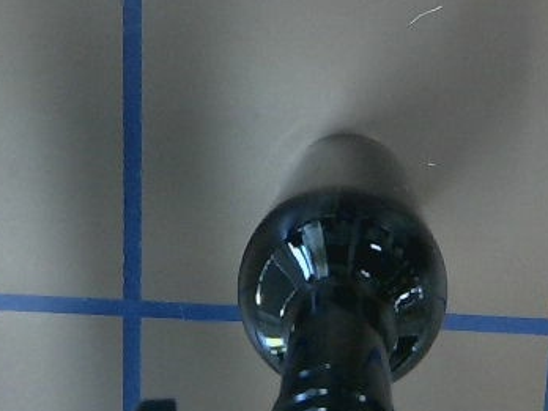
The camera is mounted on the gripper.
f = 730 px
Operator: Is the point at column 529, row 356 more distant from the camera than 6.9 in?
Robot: yes
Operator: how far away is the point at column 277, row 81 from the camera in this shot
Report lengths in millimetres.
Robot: Looks like 385 mm.
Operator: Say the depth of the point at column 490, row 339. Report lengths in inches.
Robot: Estimated at 16.0 in.
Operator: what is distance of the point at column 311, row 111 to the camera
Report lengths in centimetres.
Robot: 38.7 cm.
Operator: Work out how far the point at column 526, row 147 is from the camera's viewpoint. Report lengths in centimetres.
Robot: Looks like 37.8 cm.
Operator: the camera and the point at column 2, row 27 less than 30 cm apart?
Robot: no
